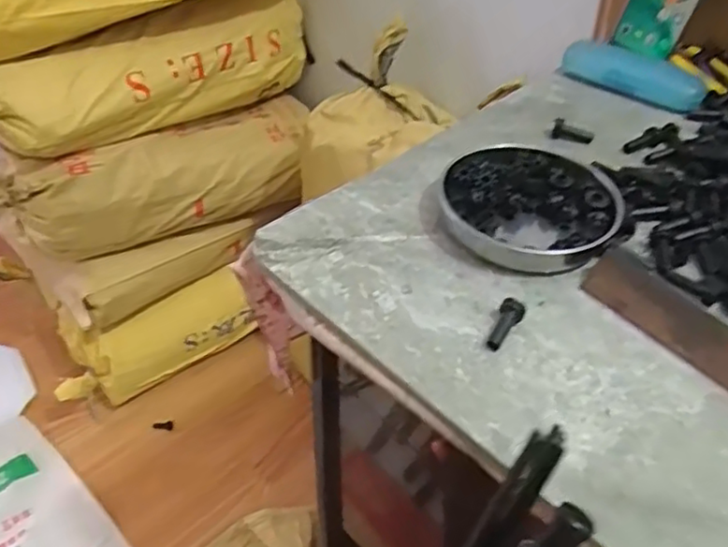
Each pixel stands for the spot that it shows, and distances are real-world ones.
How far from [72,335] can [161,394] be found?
219 mm

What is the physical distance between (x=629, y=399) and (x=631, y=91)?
1.385 feet

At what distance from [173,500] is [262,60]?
873 mm

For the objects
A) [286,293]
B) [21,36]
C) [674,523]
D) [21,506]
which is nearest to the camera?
[674,523]

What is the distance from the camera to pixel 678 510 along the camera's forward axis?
352 millimetres

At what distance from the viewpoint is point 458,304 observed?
1.497ft

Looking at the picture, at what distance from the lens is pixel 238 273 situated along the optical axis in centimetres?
53.1

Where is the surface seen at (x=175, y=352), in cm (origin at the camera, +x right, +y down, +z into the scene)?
(-39.5, 16.5, 133.4)

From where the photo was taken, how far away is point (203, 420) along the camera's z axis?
1334mm

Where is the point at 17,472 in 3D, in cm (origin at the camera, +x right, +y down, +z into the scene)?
(-65.8, 37.8, 121.0)

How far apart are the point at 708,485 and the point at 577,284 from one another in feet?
0.539

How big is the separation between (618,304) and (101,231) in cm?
94.2

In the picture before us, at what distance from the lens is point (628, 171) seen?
57.6cm

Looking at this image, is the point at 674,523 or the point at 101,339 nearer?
the point at 674,523

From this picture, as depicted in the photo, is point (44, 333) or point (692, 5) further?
point (44, 333)

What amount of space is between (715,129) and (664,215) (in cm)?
17.5

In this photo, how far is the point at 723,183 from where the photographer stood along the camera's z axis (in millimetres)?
557

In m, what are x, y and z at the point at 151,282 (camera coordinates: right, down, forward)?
(-0.413, 0.017, 1.237)

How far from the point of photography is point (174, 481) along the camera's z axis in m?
1.245

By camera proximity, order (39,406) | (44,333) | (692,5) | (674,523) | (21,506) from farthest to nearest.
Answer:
(44,333) > (39,406) > (21,506) > (692,5) > (674,523)

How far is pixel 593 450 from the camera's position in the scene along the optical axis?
1.239 ft

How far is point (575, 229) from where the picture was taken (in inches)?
20.14

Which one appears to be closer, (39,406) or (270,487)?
(270,487)
